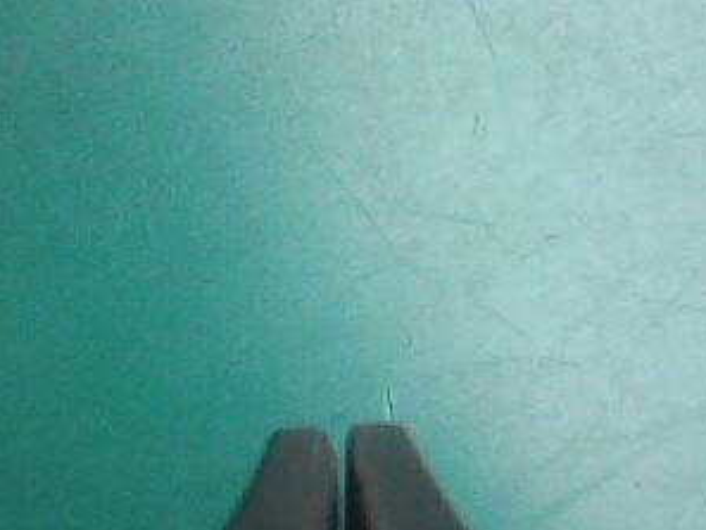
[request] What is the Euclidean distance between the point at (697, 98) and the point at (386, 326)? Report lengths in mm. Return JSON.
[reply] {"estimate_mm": 88}
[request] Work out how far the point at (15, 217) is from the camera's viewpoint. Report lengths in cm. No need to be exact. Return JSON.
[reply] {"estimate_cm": 27}
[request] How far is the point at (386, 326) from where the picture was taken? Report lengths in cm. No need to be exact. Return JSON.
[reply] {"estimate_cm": 26}
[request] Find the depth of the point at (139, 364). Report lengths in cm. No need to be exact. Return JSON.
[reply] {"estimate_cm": 27}
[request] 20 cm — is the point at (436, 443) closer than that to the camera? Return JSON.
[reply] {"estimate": false}
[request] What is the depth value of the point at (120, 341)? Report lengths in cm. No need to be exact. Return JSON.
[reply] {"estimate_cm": 27}
